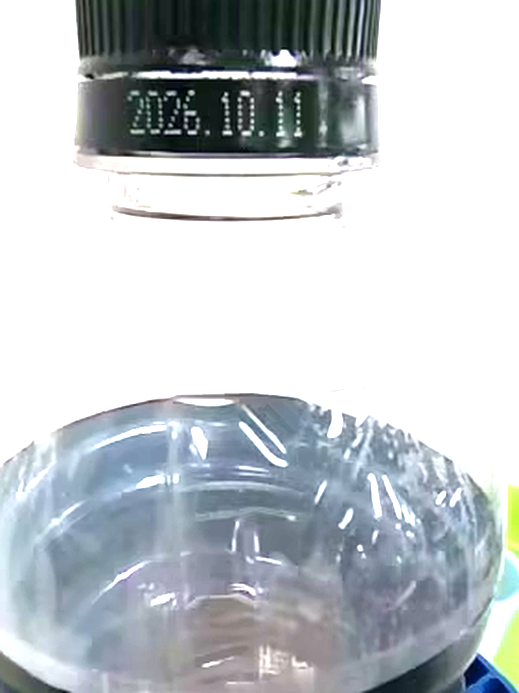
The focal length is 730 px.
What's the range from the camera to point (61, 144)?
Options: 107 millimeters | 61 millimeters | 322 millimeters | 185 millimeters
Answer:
322 millimeters
